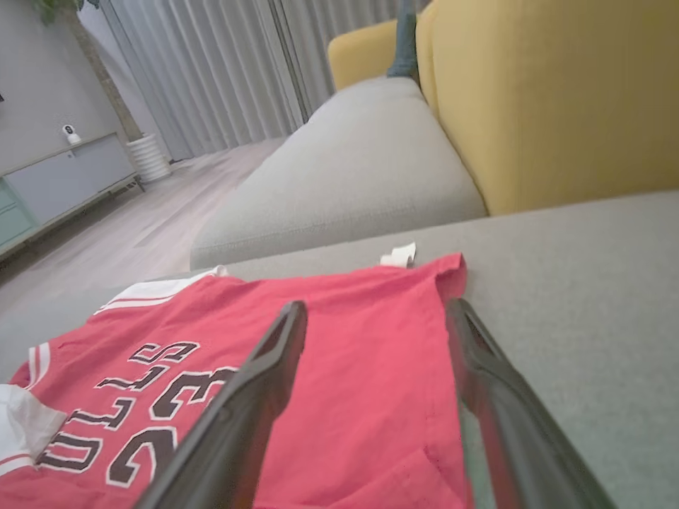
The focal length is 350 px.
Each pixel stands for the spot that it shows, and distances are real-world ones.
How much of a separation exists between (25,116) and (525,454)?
3525mm

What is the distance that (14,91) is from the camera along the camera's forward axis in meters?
2.56

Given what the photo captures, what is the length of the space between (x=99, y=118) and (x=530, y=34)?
371.8 cm

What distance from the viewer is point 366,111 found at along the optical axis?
131.5 cm

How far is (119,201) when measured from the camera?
306.5 cm

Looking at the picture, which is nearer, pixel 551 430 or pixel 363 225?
pixel 551 430

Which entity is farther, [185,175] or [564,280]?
[185,175]

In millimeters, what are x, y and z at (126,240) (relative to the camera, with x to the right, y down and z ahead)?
(-1162, -71, 2017)

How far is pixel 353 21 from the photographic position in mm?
3256

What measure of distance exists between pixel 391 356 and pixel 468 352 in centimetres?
14.7

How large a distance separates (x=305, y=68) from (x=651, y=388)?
3.84 metres

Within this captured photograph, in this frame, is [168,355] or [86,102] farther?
[86,102]

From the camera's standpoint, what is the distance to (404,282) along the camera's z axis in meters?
0.28

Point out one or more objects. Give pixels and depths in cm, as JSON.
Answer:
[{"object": "red cloth", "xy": [356, 339], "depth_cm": 24.8}, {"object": "yellow backrest", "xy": [590, 92], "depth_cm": 39.6}]

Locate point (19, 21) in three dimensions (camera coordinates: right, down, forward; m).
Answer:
(-2.282, -1.664, 2.659)

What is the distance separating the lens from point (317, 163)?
809 millimetres

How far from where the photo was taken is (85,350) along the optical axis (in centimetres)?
33.9

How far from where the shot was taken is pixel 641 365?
0.18 metres
